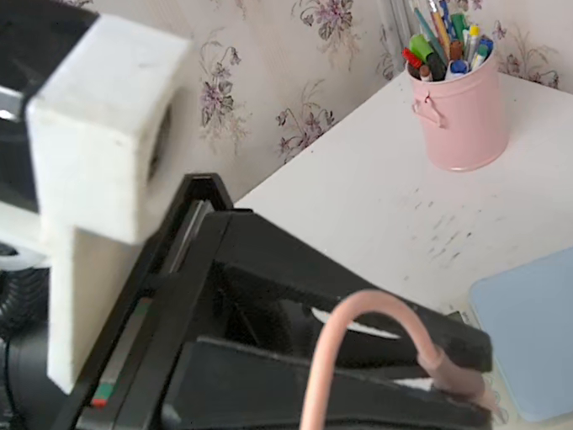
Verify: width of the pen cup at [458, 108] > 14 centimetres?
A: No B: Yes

A: No

